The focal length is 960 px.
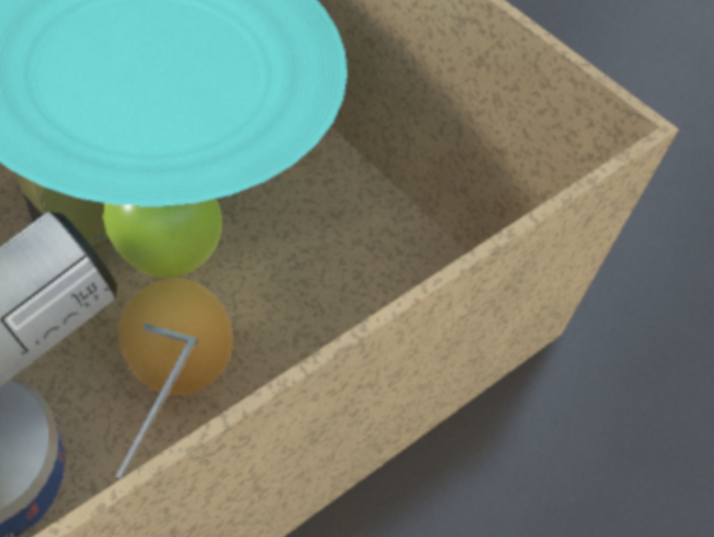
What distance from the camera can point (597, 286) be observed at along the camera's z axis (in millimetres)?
595

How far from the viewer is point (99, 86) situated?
0.479 metres

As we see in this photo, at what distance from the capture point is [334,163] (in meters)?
0.624

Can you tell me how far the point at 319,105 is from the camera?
48.1 cm
